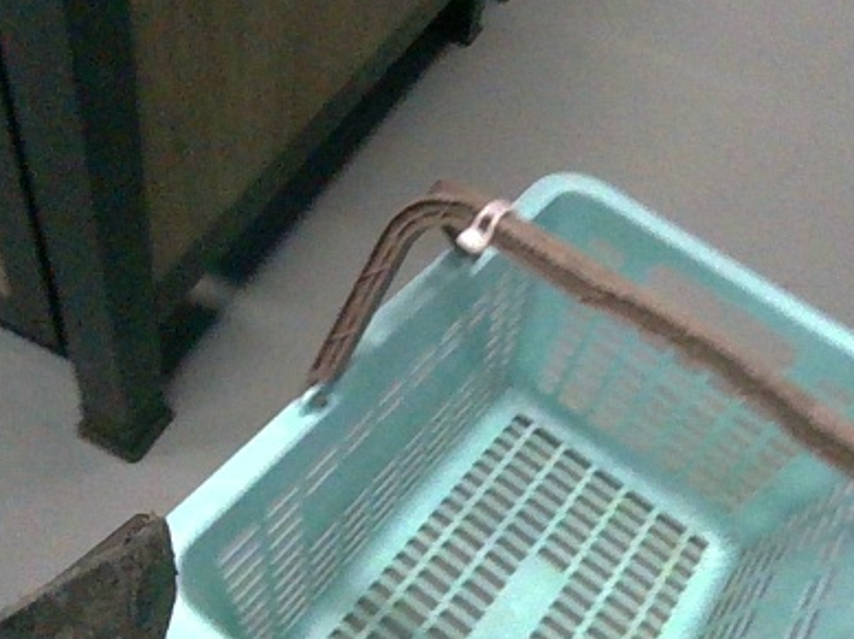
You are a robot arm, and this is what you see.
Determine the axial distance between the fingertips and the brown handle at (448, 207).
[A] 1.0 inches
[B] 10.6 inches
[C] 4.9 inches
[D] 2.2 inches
B
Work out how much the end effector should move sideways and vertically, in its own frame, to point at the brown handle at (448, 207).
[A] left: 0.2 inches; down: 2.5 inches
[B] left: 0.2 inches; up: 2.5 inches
A
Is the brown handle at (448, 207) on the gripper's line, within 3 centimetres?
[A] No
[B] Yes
A
